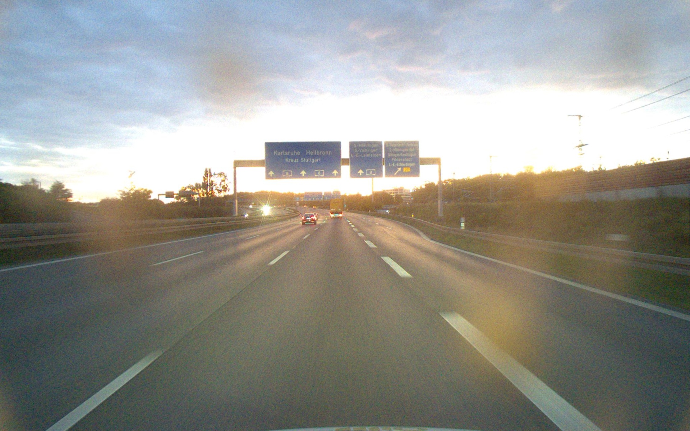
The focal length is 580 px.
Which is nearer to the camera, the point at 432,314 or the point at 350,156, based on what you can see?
the point at 432,314

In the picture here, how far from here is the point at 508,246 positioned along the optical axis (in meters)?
21.7

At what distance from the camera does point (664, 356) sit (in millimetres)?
6408

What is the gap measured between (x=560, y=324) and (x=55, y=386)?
6.37 meters

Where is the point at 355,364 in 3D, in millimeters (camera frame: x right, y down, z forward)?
(56, 1514, 6029)

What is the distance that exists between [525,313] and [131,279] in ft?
30.7

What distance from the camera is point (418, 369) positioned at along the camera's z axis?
5860mm

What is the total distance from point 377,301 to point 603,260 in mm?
6553

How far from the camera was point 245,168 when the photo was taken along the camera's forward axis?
6915cm

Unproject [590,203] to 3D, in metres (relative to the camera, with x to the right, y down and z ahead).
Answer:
(17.71, -0.63, 42.87)

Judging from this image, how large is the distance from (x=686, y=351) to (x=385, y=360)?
349 cm

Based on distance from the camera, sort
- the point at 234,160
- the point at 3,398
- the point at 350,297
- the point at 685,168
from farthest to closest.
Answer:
the point at 234,160 > the point at 685,168 > the point at 350,297 > the point at 3,398

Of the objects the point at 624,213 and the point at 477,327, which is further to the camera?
the point at 624,213

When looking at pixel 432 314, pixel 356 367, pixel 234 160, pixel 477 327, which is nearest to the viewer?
pixel 356 367

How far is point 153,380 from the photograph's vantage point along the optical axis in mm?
5471

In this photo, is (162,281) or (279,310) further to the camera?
(162,281)

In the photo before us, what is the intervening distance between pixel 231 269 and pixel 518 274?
7912 mm

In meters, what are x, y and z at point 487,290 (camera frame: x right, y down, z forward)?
(2.82, 1.54, 11.94)

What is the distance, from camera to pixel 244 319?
844 centimetres

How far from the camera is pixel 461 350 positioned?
6606 mm

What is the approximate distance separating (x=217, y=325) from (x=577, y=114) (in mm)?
72897

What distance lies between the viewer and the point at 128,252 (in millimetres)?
24260

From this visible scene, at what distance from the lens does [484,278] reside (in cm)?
1406
